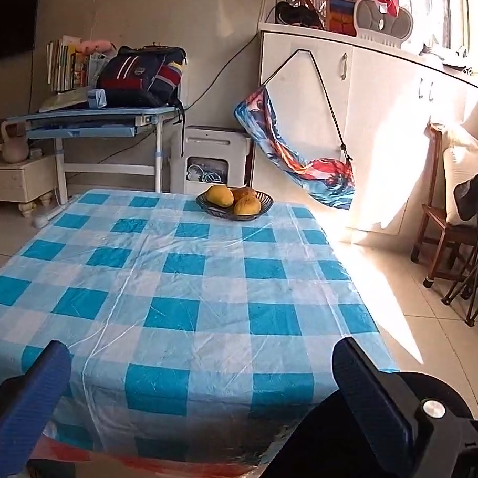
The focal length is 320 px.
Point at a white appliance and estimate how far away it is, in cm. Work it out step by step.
Location: (215, 156)
Opposite edges: (170, 158), (245, 164)
Apparent span = sqrt((245 - 170)^2 + (164 - 158)^2) = 75 px
Physical span: about 35.4 cm
Depth = focal length * physical span / apparent span = 320 * 35.4 / 75 = 151.0 cm
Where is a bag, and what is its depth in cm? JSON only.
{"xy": [142, 78], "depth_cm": 112.8}
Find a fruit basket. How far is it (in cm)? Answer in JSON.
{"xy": [226, 212], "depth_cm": 60.0}
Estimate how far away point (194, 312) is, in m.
0.350
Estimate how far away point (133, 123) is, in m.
1.239
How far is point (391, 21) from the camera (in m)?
1.134
